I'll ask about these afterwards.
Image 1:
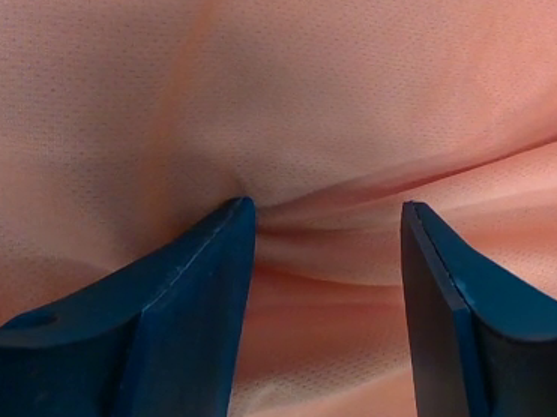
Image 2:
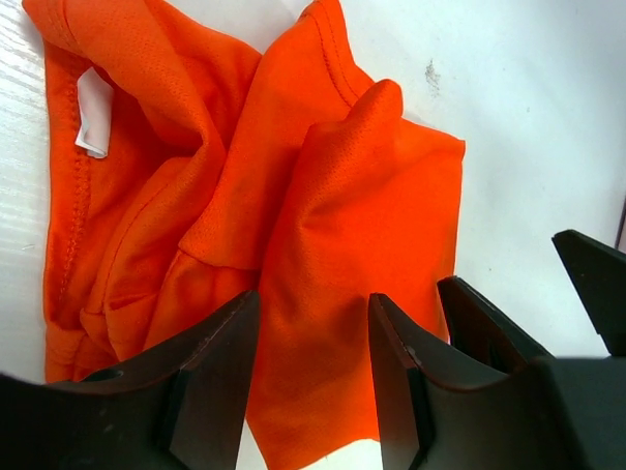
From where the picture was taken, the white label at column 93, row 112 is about 14.5 centimetres away.
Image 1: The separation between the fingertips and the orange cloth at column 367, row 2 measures 5.3 centimetres.
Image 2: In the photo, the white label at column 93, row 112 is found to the left of the gripper.
